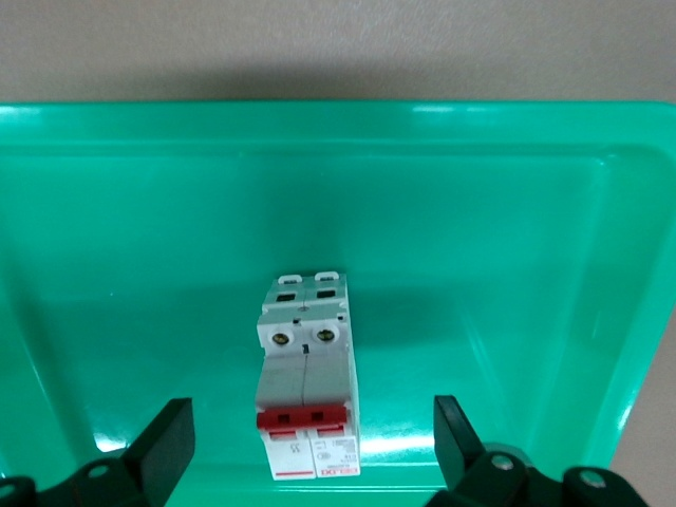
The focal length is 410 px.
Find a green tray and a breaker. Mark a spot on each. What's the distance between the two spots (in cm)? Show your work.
Green tray: at (507, 211), depth ~ 18.4 cm
Breaker: at (307, 380), depth ~ 15.4 cm
Gap across the image ~ 11.0 cm
Depth gap = 18.4 - 15.4 = 3.0 cm
Distance = sqrt(gap across the image**2 + depth gap**2) = sqrt(11.0**2 + 3.0**2) = 11.4 cm
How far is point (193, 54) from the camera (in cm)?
15.8
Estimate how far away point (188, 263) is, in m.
0.196
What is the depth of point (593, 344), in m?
0.197
